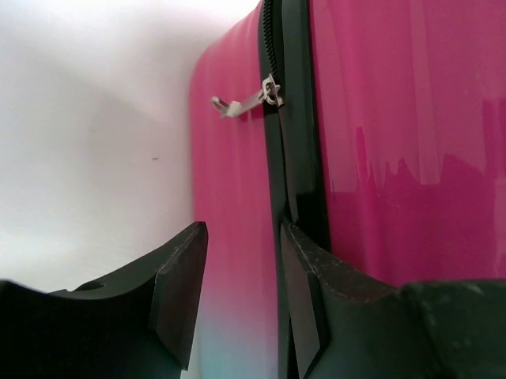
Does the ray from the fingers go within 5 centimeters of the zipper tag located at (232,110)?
Yes.
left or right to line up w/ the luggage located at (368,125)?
right
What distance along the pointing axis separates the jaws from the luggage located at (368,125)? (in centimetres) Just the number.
1.2
